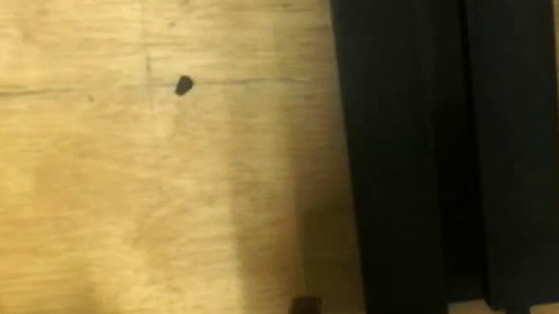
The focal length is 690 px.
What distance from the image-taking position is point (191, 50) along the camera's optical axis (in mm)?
216

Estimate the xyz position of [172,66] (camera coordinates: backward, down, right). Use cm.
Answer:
(-21.7, -2.7, -3.1)

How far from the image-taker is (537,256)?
19.7 cm

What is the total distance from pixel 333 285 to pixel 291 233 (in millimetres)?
22

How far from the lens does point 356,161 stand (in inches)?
7.93

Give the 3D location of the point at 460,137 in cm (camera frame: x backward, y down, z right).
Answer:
(-20.0, -0.6, 5.3)

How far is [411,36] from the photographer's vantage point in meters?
0.196

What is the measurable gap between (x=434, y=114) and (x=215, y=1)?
0.072 m

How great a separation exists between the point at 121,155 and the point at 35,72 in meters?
0.034

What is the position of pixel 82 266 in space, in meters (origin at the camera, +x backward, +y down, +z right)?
(-0.226, 0.035, -0.061)

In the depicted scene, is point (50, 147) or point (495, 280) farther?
point (50, 147)

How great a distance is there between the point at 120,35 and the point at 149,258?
6.8cm

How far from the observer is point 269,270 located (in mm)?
220

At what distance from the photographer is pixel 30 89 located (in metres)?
0.222

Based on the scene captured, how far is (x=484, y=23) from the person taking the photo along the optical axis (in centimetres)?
19.3

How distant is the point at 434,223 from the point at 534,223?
3.0cm

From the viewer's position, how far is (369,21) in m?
0.197

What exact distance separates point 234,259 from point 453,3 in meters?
0.102

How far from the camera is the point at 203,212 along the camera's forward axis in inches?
8.69

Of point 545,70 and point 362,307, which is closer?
point 545,70
